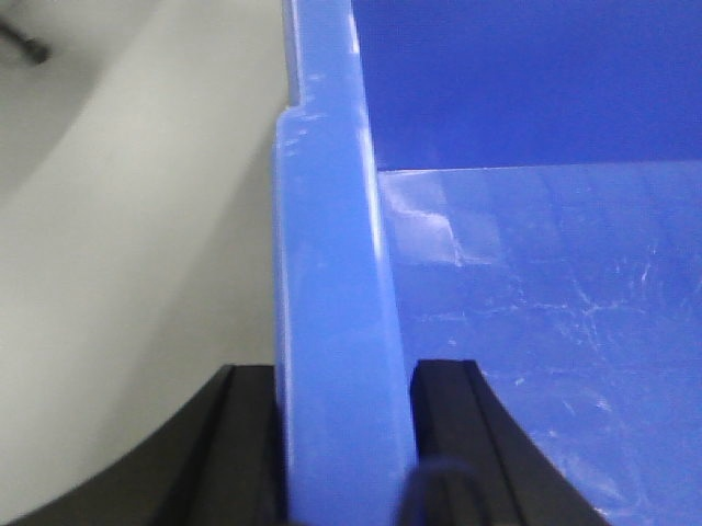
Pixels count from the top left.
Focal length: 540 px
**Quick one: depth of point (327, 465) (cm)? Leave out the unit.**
8.7

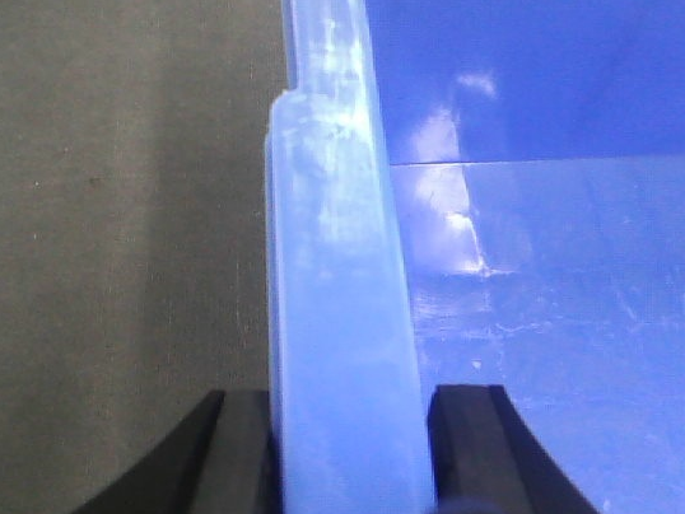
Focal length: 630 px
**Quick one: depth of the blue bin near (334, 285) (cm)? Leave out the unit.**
10.5

